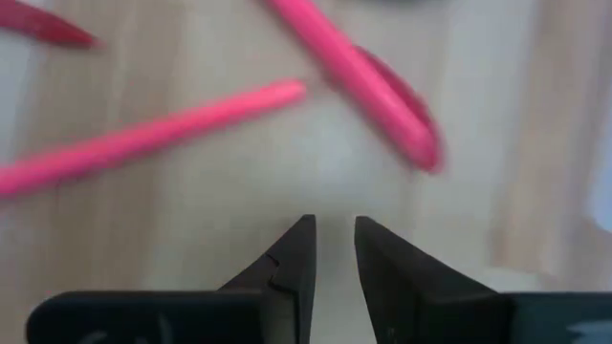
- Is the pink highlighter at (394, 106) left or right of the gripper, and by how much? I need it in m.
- right: 0.021 m
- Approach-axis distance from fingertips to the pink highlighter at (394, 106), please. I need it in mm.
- 18 mm
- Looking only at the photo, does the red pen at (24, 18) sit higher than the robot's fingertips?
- yes
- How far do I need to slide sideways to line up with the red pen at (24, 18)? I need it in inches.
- left: 3.5 in
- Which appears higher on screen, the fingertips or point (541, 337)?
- the fingertips
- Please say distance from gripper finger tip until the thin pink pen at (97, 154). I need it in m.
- 0.079 m
